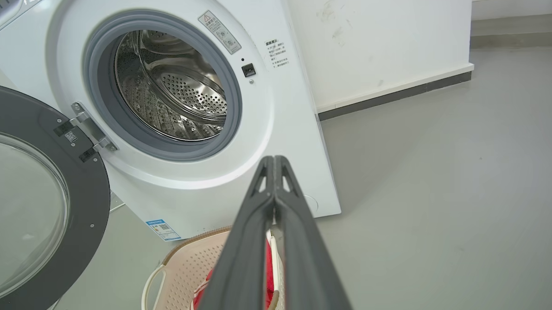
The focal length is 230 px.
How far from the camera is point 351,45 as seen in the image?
36.64 inches

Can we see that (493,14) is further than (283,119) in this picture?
Yes

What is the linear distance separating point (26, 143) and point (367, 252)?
0.787 meters

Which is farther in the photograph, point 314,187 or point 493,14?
point 493,14

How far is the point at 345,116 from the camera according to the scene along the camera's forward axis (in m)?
1.105

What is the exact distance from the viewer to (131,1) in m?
0.374

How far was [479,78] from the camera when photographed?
0.973 meters

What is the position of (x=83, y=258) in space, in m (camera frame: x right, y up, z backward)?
(-0.434, -0.233, -0.490)

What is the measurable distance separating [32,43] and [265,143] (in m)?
0.504

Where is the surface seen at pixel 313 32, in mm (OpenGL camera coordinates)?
(148, 492, -908)

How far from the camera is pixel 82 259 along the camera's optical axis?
490 mm

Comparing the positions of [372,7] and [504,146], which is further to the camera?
[372,7]

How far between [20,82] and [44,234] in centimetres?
33.4

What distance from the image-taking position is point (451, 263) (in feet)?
1.658

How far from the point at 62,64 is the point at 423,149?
40.23 inches

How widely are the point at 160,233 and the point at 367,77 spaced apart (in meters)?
1.027

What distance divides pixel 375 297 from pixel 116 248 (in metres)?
0.981

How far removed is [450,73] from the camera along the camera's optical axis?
96.3cm

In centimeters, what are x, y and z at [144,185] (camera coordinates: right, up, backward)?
(-36.9, -8.5, -62.7)

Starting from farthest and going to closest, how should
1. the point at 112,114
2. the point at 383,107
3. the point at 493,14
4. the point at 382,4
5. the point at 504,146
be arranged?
the point at 493,14 > the point at 383,107 > the point at 382,4 > the point at 504,146 > the point at 112,114

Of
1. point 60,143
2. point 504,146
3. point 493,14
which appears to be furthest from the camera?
point 493,14

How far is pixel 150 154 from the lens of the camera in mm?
587

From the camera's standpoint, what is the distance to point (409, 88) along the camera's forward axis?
101.5 cm
